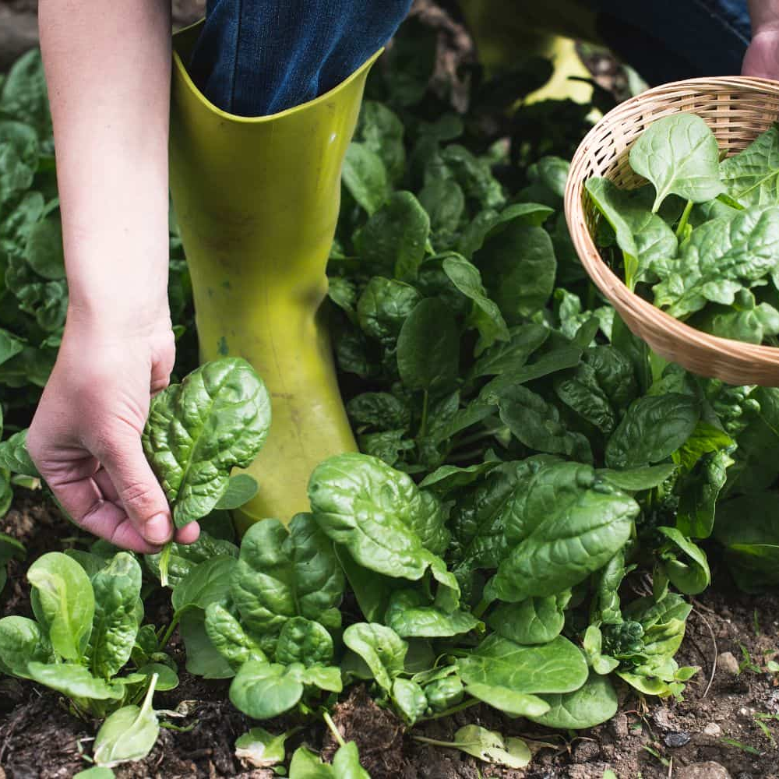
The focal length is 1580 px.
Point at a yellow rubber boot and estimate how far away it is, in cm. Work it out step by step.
Location: (268, 263)
Edge pixels: (193, 28), (294, 514)
Size in the image = √((294 − 193)² + (514 − 28)²) = 496 px
Actual size ≈ 32.2 cm
Depth = focal length × actual size / size in the image = 1580 × 32.2 / 496 = 102.6 cm
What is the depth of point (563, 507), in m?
0.89
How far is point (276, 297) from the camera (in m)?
1.05
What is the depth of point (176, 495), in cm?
93.5
